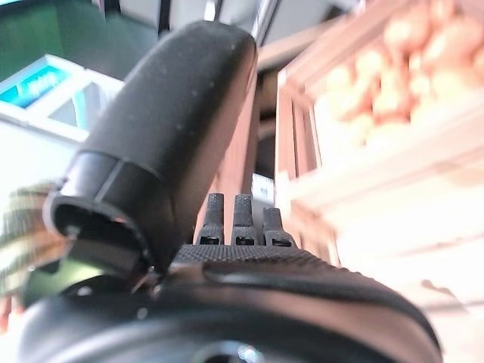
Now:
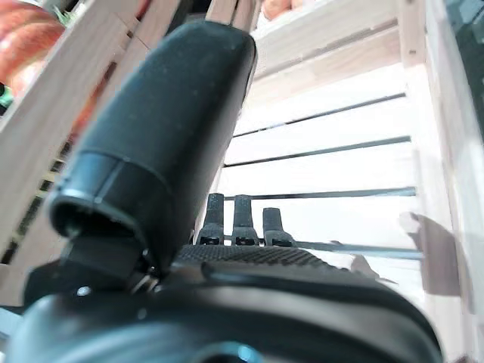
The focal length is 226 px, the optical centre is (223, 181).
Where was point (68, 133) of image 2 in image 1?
hidden
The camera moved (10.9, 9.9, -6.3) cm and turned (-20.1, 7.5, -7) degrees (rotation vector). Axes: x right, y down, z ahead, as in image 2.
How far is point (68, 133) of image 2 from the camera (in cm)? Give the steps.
Match in image 1: hidden, so can't triangulate
Depth by eye ≈ 31.9 cm
